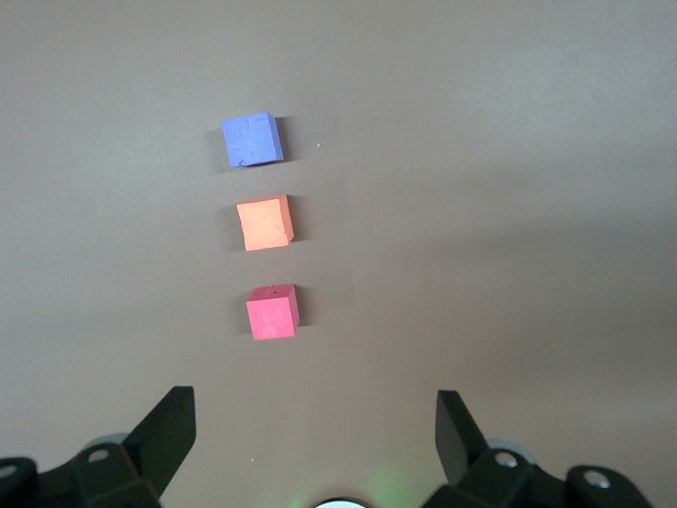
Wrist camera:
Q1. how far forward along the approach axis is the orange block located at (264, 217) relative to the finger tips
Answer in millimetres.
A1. Still 382 mm.

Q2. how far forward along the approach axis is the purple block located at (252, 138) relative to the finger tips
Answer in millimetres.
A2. Still 372 mm.

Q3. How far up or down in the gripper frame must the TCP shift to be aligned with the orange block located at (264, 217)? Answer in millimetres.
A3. Go 83 mm up.

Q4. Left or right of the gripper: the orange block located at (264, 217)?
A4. Left, no doubt.

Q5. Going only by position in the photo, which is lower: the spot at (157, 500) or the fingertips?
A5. The spot at (157, 500) is lower in the photo.

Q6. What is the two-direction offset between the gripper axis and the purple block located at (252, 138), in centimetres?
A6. Move 10.4 cm to the left and 18.3 cm up.

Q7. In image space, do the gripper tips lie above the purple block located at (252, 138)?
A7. No.

